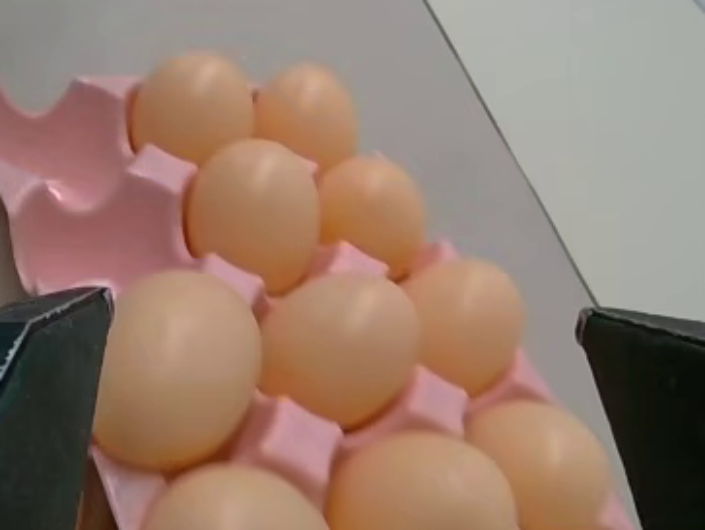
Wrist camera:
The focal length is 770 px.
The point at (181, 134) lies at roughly 9 in from the camera.
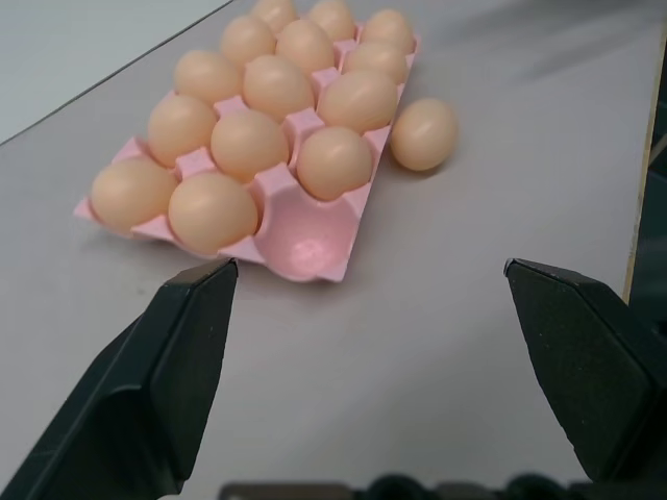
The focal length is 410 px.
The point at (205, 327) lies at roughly 3 in from the camera.
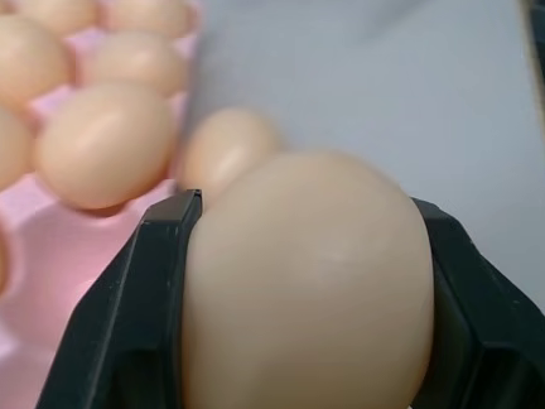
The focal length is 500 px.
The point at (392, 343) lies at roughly 3 in from the camera.
